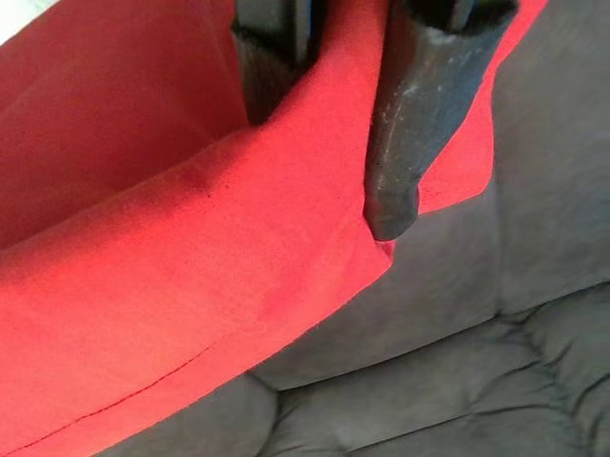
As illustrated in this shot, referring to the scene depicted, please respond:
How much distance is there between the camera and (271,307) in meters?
0.069

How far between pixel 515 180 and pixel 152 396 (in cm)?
48.4

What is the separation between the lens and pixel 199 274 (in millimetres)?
61

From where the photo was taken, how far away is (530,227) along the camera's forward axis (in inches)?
19.95

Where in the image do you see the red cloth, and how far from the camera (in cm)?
(190, 257), 5.9 cm

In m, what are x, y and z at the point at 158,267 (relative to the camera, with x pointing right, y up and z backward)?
(-0.024, -0.006, -0.060)

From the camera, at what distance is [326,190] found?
0.201ft

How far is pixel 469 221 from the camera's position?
48.5cm

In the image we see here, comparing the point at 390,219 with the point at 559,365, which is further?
the point at 559,365

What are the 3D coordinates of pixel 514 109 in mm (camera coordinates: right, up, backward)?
(227, 134, -407)

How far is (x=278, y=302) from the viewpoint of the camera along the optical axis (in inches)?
2.75

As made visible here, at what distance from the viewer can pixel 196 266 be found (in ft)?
0.197

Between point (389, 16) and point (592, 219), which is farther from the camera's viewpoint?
point (592, 219)

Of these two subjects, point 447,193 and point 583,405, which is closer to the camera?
point 447,193

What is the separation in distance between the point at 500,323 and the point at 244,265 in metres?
0.739

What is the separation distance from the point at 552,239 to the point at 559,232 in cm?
1.4

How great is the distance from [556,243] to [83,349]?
23.97 inches

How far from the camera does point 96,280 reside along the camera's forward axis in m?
0.061
